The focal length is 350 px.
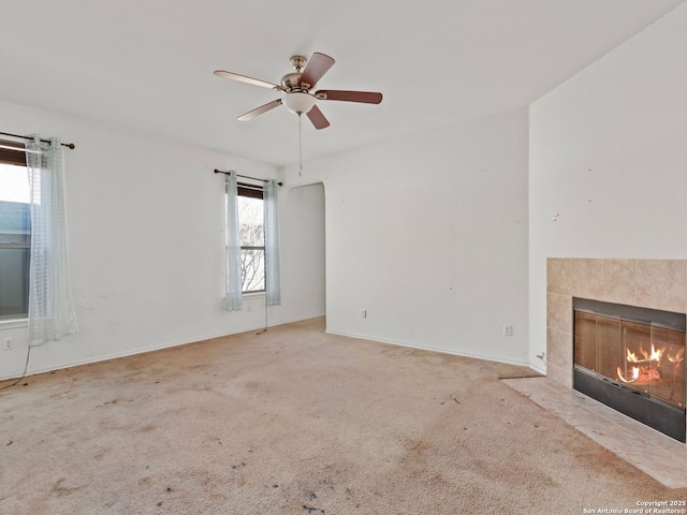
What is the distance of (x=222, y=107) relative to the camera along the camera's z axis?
135 inches

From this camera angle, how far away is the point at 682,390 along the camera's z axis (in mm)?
2148

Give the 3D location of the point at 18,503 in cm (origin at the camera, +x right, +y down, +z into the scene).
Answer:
(-153, 116, 167)

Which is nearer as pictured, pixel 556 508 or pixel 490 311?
pixel 556 508

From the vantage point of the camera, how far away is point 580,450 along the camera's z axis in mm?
2064

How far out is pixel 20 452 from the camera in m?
2.10

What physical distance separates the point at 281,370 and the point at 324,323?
7.86 feet

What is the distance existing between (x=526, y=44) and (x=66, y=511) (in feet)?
12.3

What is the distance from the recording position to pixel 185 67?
2.69 meters

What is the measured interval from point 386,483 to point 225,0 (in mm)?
2768

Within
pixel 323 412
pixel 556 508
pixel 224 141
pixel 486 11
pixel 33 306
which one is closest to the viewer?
pixel 556 508

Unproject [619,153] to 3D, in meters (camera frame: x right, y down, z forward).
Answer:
(1.97, -0.74, 2.52)

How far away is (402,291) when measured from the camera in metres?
4.48

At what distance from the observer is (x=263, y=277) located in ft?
18.6

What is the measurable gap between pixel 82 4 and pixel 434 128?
3280mm

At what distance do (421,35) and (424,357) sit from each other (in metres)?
3.05

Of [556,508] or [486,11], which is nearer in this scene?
[556,508]

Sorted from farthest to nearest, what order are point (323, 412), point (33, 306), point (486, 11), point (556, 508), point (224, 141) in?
point (224, 141)
point (33, 306)
point (323, 412)
point (486, 11)
point (556, 508)

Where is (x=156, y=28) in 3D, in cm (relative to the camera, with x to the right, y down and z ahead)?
(-119, -145, 224)

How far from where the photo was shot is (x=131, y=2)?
201 centimetres

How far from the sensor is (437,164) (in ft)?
13.6

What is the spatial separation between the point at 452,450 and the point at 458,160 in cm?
300

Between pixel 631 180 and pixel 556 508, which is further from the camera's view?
pixel 631 180
